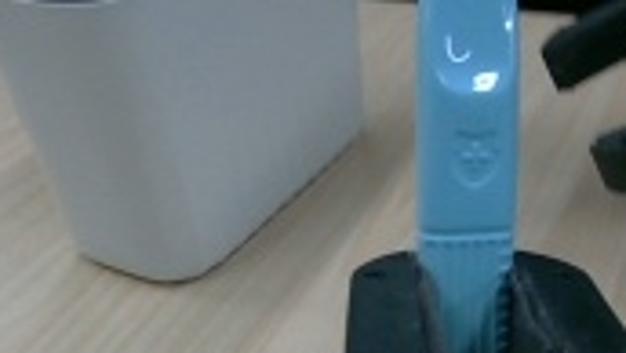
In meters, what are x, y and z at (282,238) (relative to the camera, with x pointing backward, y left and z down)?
(-0.323, 0.012, 0.025)

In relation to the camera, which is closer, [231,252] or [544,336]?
[544,336]

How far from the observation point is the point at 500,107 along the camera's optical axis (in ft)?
0.278

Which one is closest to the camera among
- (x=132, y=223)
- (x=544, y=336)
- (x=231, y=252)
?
(x=544, y=336)

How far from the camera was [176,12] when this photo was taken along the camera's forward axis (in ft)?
0.845

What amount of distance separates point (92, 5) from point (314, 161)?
0.423 ft

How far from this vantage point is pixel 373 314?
0.081m

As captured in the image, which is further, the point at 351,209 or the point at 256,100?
the point at 351,209

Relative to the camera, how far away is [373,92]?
1.405 ft

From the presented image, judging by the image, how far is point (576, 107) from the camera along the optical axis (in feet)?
1.273

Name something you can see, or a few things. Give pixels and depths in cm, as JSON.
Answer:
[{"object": "white toothbrush holder", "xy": [180, 63], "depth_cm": 26.6}, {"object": "light blue toothbrush", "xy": [467, 121], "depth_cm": 8.5}]

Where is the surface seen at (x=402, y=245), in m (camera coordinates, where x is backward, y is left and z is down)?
(-0.309, -0.036, 0.027)

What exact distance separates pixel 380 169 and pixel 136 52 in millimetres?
138

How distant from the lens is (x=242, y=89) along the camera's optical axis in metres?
0.293

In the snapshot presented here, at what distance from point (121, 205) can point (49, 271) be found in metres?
0.058

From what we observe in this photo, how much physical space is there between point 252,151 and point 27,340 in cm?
10.6

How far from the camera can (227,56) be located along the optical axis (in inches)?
11.13

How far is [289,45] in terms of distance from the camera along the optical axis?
311mm
